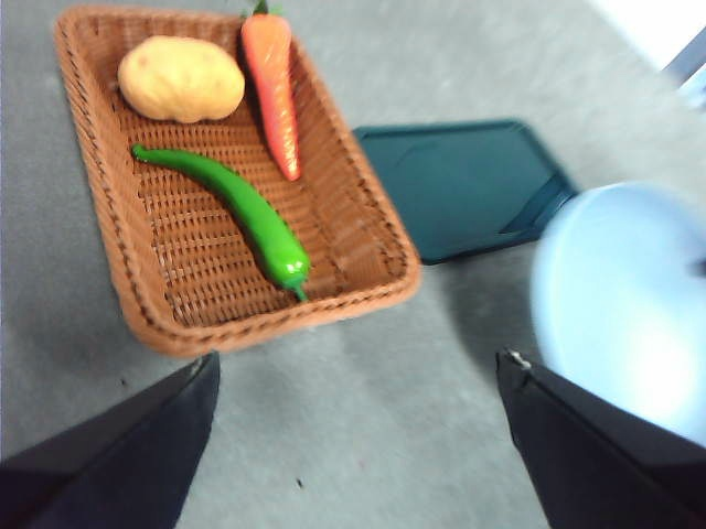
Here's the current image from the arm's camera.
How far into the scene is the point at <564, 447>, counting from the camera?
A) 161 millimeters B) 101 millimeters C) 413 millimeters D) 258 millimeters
B
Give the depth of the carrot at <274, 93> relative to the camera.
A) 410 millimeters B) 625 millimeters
A
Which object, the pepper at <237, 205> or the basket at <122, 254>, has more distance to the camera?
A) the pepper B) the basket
A
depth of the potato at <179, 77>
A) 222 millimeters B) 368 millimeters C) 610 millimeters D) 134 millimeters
B
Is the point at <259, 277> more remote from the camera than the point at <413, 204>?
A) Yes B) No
B
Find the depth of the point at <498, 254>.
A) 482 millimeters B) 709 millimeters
A
